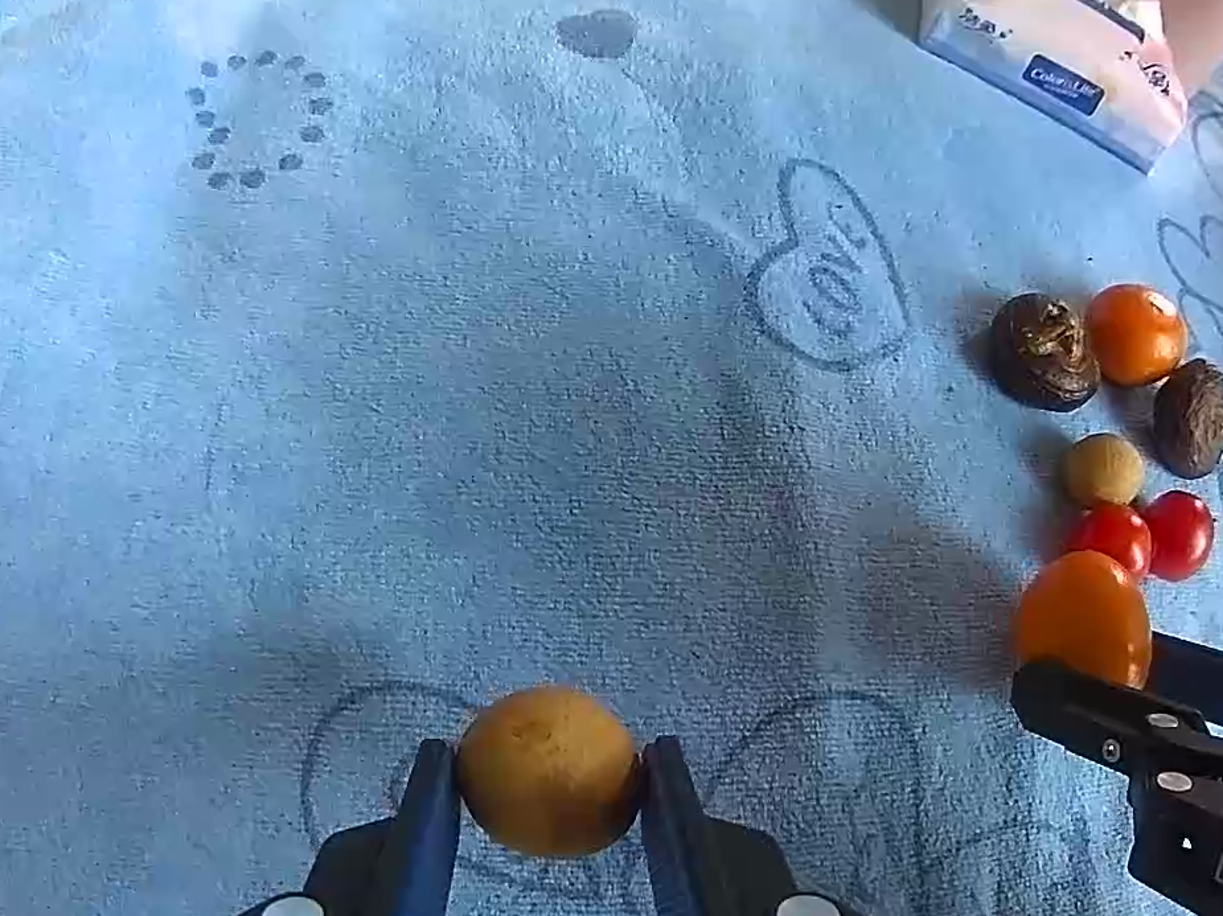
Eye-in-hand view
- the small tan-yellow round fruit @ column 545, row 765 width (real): 2.6 cm
